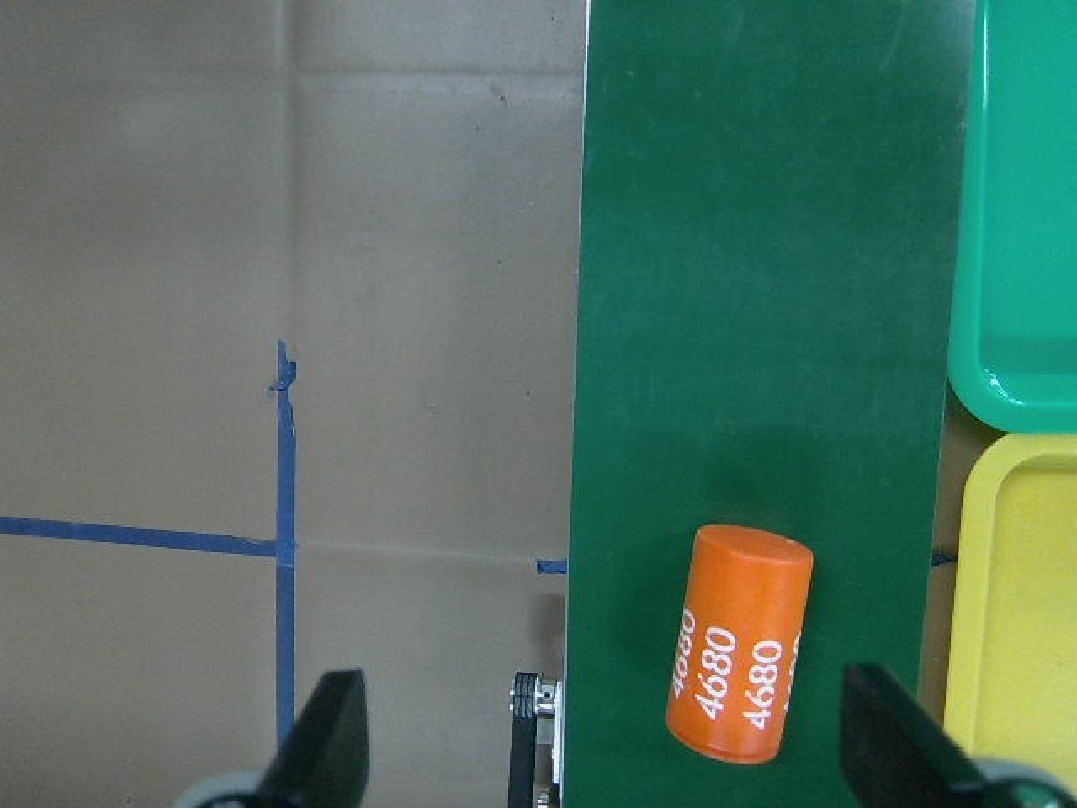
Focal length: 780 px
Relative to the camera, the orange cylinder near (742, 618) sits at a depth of 29.2cm.
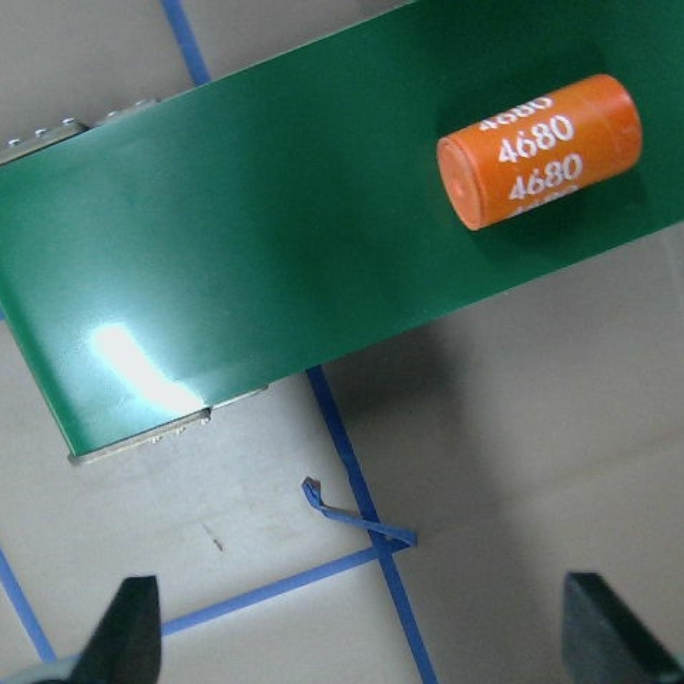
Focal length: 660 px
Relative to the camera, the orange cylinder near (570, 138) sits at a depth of 29.3cm.
